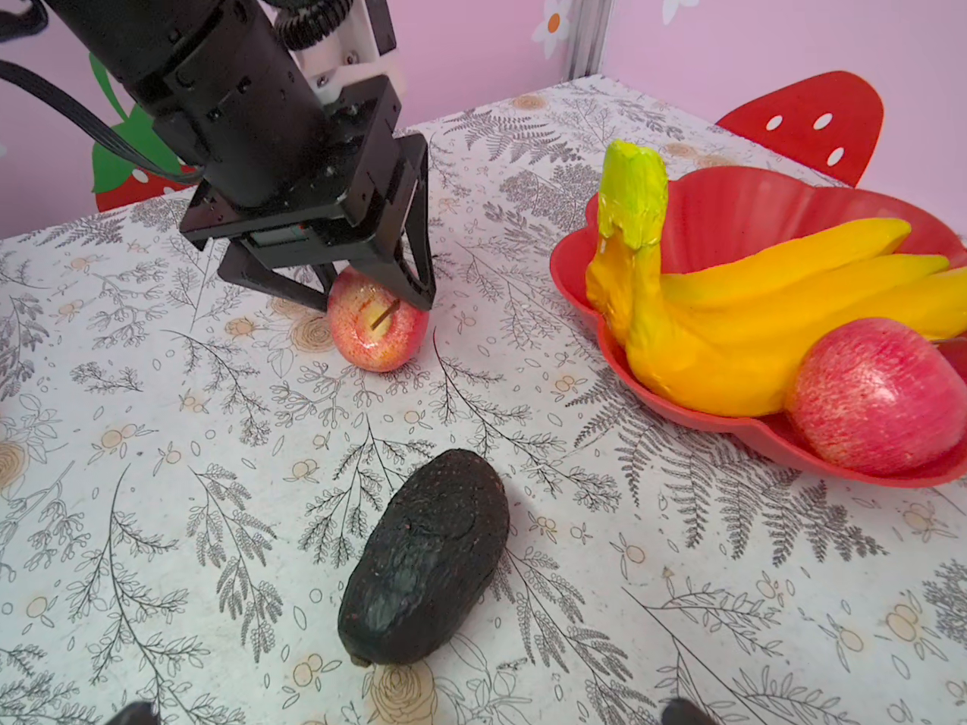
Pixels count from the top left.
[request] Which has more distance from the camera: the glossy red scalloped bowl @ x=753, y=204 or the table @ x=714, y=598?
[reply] The glossy red scalloped bowl.
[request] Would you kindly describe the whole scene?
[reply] A black robot gripper is at a reddish apple on a table with a leafy printed covering, and a dark avocado lies nearby. To the right, a red bowl holds bananas and a round pinkish-red fruit. The pink walls behind are decorated with strawberries and flowers.
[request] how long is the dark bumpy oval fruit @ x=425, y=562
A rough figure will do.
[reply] 9 centimetres.
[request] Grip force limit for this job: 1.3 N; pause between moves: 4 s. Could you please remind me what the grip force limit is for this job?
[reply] It is 1.3 N.
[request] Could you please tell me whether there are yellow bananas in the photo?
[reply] Yes, there is a bunch of yellow bananas in view.
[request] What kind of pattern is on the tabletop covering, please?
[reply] It has a botanical pattern of line-drawn leafy sprigs, ferns and small flowers on a white background.
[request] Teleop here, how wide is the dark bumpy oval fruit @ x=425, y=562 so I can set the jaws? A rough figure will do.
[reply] 5 centimetres.
